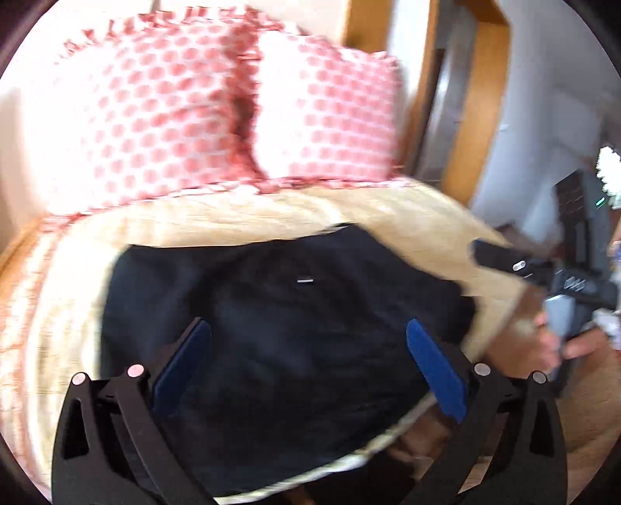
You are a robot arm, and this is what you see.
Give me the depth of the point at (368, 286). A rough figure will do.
Measured from the camera, the point at (368, 286) is 9 inches away.
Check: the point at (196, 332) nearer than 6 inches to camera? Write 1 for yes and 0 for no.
1
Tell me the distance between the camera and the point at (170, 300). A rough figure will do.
From the viewpoint of this photo, the point at (170, 300) is 7 inches away.
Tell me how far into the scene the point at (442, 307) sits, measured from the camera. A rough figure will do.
The point at (442, 307) appears at a camera distance of 8 inches.
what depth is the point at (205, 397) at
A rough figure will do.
Measured from the camera, the point at (205, 397) is 5 inches away.
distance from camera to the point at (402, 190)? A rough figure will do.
From the look of it, the point at (402, 190) is 23 inches from the camera.
